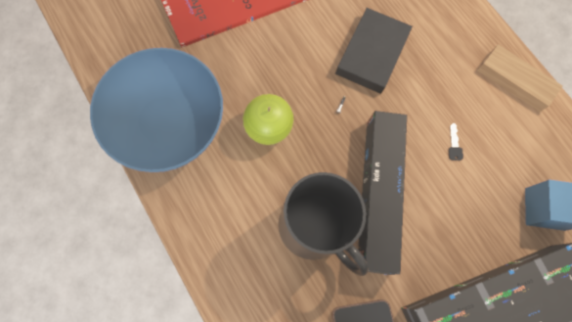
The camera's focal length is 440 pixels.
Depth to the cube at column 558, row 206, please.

approx. 54.6 cm

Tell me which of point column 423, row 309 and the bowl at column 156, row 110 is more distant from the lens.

the bowl at column 156, row 110

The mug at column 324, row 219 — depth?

approx. 56.6 cm

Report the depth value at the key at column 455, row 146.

approx. 60.7 cm

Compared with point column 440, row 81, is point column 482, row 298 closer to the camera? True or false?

true

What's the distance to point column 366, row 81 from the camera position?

approx. 60.9 cm

